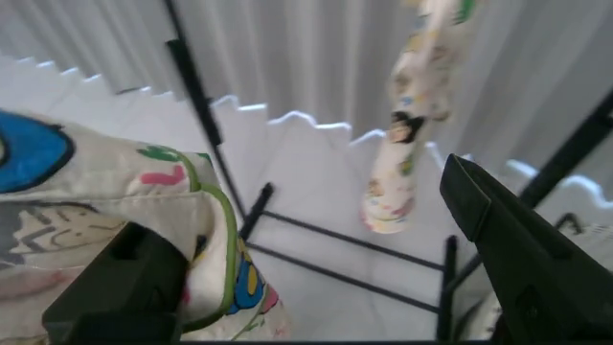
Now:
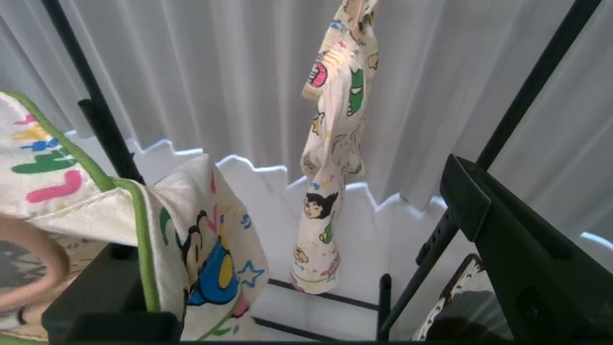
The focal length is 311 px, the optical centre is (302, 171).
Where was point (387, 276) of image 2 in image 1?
[454, 237]
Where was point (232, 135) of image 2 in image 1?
[295, 91]
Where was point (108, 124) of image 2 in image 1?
[191, 66]
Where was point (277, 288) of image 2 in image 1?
[334, 240]
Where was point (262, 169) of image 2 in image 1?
[324, 126]
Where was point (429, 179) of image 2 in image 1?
[507, 140]
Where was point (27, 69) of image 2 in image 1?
[109, 27]
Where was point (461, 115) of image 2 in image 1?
[559, 63]
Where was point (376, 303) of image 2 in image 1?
[441, 263]
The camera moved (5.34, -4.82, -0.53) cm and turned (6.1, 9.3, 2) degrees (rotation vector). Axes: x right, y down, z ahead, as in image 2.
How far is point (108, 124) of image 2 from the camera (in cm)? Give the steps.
Same point in image 1: (191, 66)
Lens distortion: small
Corrected for the turn = (191, 66) rotated by (-6.1, -9.3, -2) degrees = (131, 100)
Shift in y = 100 − 124 = -24 px
Pixels from centre = 100 − 171 = -71 px
Depth = (focal length × move down − pixels from centre × move ahead) / shift = (311 × (-4.82) − (-71) × (-0.53)) / (-24) = (-1499.02 − 37.63) / (-24) = -1536.65 / (-24) = 64.0 cm
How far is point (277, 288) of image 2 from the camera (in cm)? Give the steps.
Same point in image 1: (334, 240)
Lens distortion: small
Corrected for the turn = (334, 240) rotated by (-6.1, -9.3, -2) degrees = (287, 275)
Shift in y = 275 − 288 = -13 px
Pixels from centre = 275 − 171 = 104 px
Depth = (focal length × move down − pixels from centre × move ahead) / shift = (311 × (-4.82) − 104 × (-0.53)) / (-13) = (-1499.02 − (-55.12)) / (-13) = -1443.9 / (-13) = 111.1 cm
